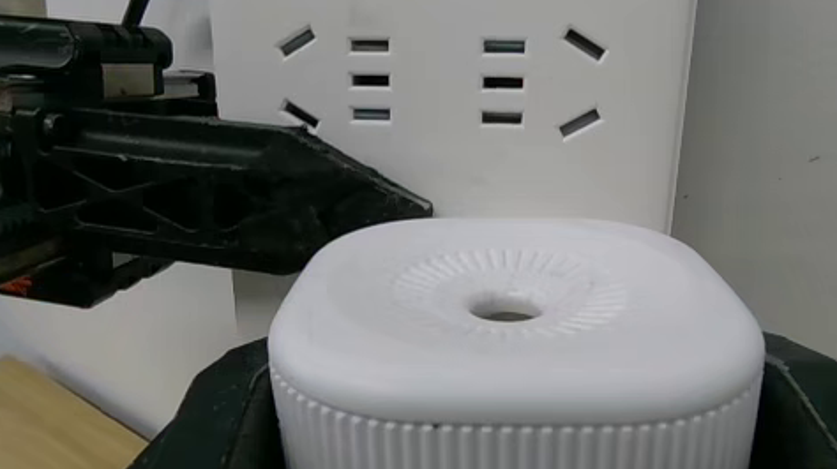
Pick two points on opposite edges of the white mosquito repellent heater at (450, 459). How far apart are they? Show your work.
Actual size: about 4.9 cm
Edges: (285, 459), (749, 459)
Size in the image = 749 - 285 = 464 px
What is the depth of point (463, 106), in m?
0.116
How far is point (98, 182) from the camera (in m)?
0.122
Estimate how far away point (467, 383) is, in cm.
6.4
